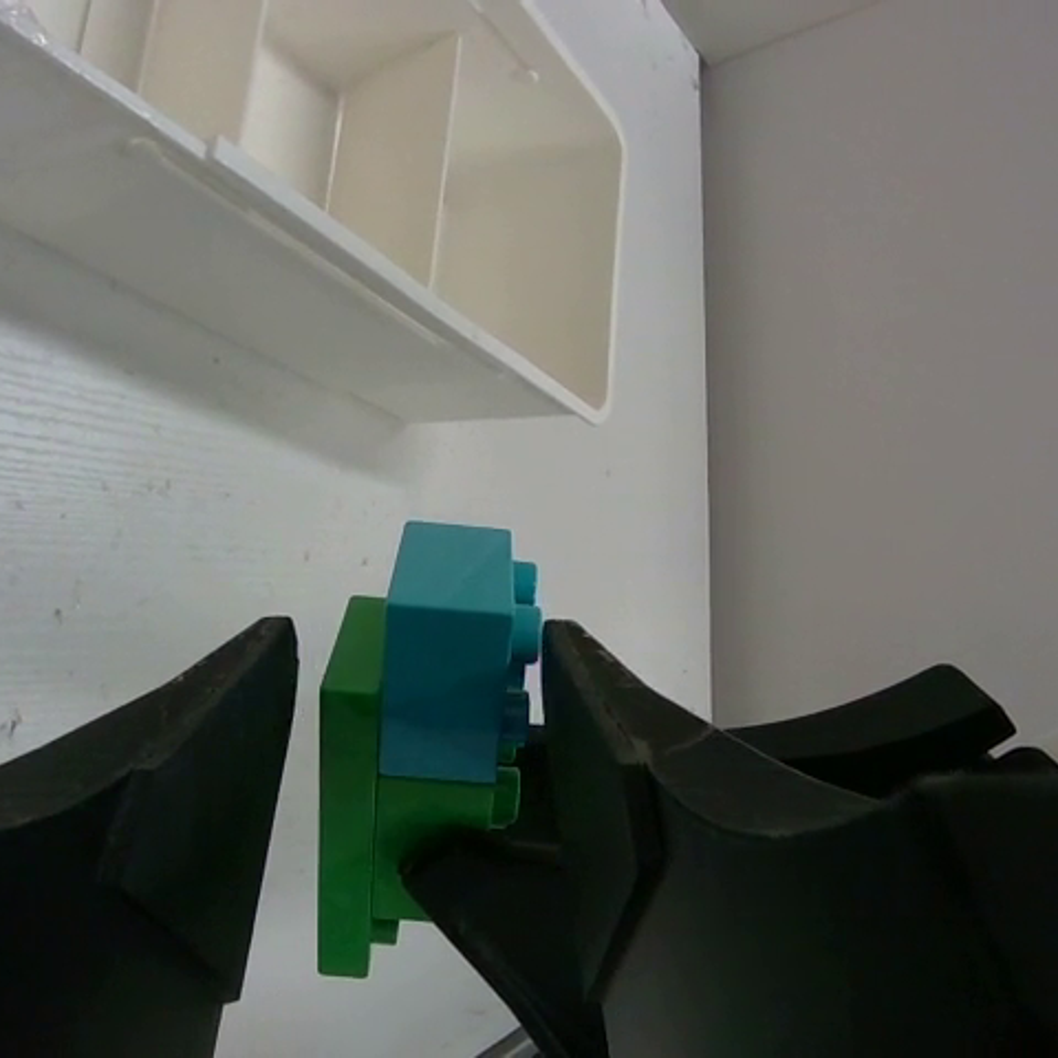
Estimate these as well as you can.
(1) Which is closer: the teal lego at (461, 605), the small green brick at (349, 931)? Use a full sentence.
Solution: Measured from the camera, the closer of the teal lego at (461, 605) and the small green brick at (349, 931) is the teal lego.
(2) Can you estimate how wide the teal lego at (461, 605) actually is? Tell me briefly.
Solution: The width of the teal lego at (461, 605) is 2.3cm.
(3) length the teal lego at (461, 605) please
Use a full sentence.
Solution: The span of the teal lego at (461, 605) along its longest direction is 4.3cm.
